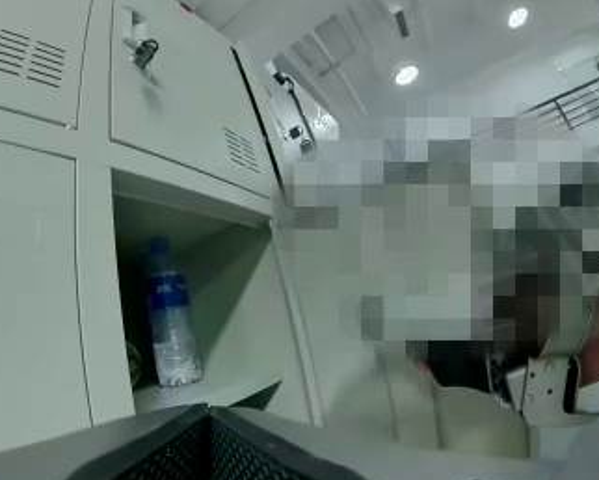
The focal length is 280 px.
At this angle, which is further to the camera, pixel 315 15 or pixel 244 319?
pixel 315 15

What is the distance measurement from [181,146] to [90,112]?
103 millimetres

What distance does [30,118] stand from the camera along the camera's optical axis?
0.440 ft

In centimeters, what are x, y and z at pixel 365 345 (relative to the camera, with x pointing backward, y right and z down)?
(-33.0, 8.2, 12.2)

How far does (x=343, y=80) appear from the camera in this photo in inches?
185.78

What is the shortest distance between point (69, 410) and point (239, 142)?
380 mm

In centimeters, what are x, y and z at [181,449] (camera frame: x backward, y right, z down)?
(-6.8, -3.3, 6.6)

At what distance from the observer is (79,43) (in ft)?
0.639

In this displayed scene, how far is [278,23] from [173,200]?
1477mm

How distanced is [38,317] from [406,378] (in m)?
0.347

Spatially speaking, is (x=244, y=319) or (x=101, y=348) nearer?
(x=101, y=348)

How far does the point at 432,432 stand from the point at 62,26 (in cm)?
57.9

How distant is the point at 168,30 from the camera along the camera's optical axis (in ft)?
1.163

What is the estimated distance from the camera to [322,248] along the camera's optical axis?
1.225 ft

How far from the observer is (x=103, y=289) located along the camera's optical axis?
5.83 inches

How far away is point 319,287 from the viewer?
36.7 cm

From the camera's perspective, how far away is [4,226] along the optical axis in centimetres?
10.3

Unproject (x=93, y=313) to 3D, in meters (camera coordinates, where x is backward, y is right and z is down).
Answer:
(-0.137, -0.124, 0.045)

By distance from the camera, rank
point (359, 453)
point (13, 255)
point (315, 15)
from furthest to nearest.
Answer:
point (315, 15) > point (13, 255) > point (359, 453)

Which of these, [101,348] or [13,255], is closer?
[13,255]

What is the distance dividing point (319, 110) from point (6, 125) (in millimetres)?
993

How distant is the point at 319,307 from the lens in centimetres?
36.4

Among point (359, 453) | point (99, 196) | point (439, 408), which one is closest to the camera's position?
point (359, 453)
